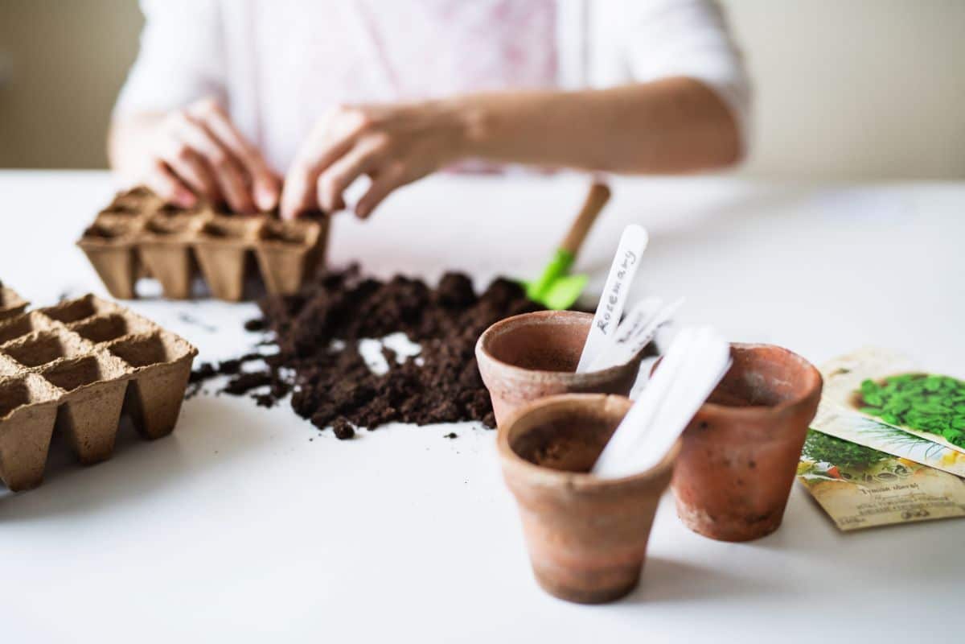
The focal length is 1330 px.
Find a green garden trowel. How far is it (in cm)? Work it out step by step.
Location: (565, 255)
Opposite edges: (545, 306), (602, 183)
Size in the image = sqrt((602 - 545)^2 + (306 - 183)^2) = 136 px
True size ≈ 9.8 cm
Depth = focal length * true size / size in the image = 1330 * 9.8 / 136 = 95.8 cm
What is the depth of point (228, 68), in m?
1.28
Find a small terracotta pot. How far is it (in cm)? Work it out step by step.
Location: (577, 500)
Opposite edges: (552, 396), (608, 600)
Size in the image = sqrt((608 - 552)^2 + (600 - 396)^2) = 212 px
True size ≈ 10.2 cm
Depth = focal length * true size / size in the image = 1330 * 10.2 / 212 = 64.0 cm
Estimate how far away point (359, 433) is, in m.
0.78
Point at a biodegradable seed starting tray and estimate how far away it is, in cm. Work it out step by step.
Location: (199, 247)
Opposite edges: (79, 241), (322, 255)
Size in the image = sqrt((322 - 79)^2 + (255 - 241)^2) = 243 px
True size ≈ 17.5 cm
Depth = focal length * true size / size in the image = 1330 * 17.5 / 243 = 95.8 cm
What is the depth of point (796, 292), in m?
0.95
